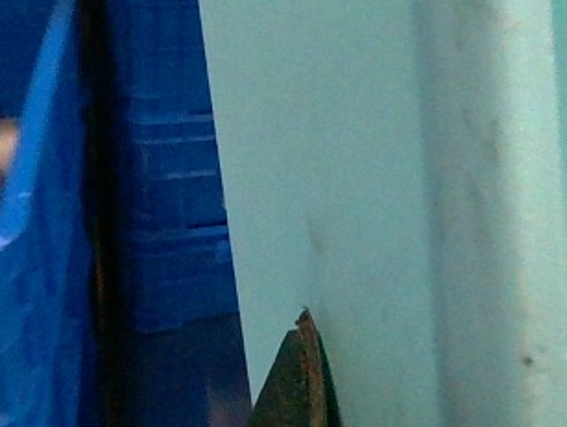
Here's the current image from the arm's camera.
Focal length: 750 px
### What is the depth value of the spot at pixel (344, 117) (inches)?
The camera is 3.1in from the spot at pixel (344, 117).

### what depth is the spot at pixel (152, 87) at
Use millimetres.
I'd estimate 765mm.

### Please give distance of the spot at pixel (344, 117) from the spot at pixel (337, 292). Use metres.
approx 0.022m

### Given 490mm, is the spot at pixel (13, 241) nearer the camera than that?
Yes

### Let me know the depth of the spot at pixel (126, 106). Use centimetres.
It's roughly 77.3cm from the lens.

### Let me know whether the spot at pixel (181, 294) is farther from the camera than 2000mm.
No

